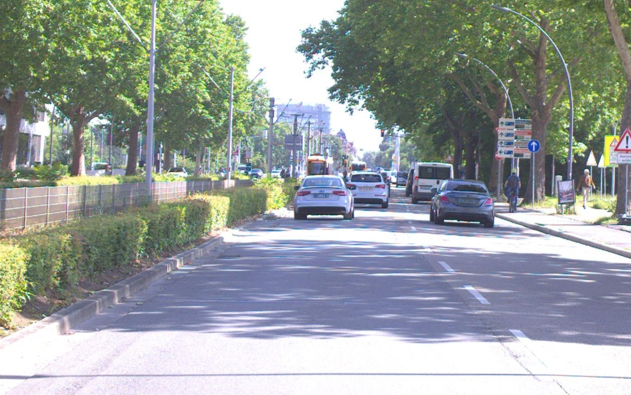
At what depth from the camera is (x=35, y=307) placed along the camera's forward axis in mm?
14601

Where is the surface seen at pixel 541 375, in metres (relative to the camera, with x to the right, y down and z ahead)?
(1.78, 1.39, 12.56)

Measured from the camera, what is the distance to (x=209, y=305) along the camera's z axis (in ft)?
61.4

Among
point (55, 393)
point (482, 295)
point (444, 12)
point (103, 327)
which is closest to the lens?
point (55, 393)

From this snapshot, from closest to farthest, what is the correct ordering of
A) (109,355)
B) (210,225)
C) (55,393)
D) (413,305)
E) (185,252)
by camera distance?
(55,393) → (109,355) → (413,305) → (185,252) → (210,225)

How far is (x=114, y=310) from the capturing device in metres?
16.9

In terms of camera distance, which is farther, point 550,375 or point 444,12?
point 444,12

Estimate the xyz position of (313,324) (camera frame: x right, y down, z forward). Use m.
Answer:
(-0.02, 1.27, 16.19)

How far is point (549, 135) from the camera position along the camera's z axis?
3000 inches

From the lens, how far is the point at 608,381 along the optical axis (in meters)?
12.3

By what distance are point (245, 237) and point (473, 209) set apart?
503 inches

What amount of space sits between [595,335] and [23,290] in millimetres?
5736

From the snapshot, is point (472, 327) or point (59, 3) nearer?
point (472, 327)

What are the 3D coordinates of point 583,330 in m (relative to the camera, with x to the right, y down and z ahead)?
(2.78, 1.36, 16.53)

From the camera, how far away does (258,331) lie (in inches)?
614

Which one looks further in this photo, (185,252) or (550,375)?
(185,252)

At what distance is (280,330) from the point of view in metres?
15.6

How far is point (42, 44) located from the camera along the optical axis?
259 ft

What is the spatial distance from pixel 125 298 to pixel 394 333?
3703mm

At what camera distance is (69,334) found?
14374mm

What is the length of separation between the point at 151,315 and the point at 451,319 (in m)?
3.23

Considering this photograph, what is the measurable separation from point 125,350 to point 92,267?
367 centimetres

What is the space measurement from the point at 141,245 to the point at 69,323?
638cm
